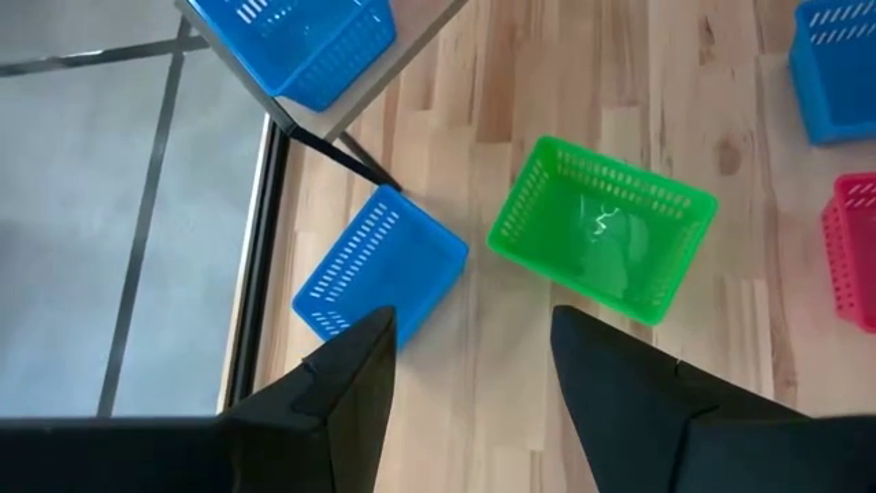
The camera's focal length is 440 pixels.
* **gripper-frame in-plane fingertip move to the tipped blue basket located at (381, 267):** 2.9 in to the left and 4.8 in down
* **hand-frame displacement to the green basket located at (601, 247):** 5.4 in to the right, 3.2 in down and 11.4 in forward
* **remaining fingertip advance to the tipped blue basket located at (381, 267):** 13.4 in
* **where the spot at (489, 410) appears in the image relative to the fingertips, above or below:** below
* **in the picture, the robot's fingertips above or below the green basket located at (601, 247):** below
